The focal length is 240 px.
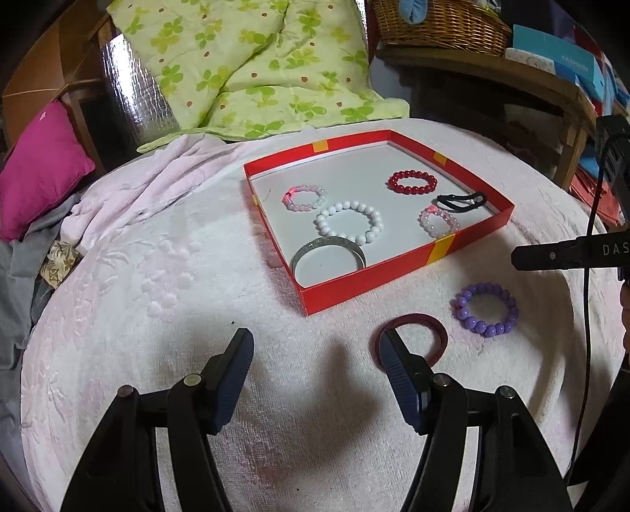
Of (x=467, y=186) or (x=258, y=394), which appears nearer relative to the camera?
(x=258, y=394)

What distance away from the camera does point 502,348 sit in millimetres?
136

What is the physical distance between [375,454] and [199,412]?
11.1 cm

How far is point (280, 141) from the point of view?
19.27 inches

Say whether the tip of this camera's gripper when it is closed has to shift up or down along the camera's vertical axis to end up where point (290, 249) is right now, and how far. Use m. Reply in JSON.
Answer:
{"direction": "up", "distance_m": 0.055}

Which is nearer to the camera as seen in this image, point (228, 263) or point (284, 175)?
point (228, 263)

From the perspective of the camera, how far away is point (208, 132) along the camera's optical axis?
1.650 ft

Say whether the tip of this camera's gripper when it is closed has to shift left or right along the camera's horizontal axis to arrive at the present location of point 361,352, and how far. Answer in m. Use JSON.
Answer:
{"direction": "right", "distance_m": 0.032}

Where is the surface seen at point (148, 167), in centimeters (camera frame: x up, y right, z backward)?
(21.4, -34.6, -38.2)

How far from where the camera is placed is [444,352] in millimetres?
147

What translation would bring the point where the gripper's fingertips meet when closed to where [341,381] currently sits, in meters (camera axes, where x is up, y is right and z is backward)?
(-0.039, 0.018, -0.017)

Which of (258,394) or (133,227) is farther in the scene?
(133,227)

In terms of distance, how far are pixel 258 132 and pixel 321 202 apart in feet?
1.39

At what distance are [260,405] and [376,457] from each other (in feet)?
0.27

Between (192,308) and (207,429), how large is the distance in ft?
0.55

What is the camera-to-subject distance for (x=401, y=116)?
22.27 inches

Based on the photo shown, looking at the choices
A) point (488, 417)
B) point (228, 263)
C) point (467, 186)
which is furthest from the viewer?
point (467, 186)

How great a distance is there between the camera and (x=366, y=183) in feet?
0.95

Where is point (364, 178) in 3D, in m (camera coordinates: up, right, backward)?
(0.122, 0.065, -0.299)

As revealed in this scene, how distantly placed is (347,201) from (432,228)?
0.318ft

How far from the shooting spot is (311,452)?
11.7cm

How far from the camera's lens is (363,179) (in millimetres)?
297

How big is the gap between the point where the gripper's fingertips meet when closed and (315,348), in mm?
42

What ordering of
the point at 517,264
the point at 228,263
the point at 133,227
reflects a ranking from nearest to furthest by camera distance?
1. the point at 517,264
2. the point at 228,263
3. the point at 133,227

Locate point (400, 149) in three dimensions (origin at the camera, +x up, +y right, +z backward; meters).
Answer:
(0.210, 0.148, -0.362)

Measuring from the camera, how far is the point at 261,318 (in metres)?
0.19

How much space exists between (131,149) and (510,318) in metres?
1.14
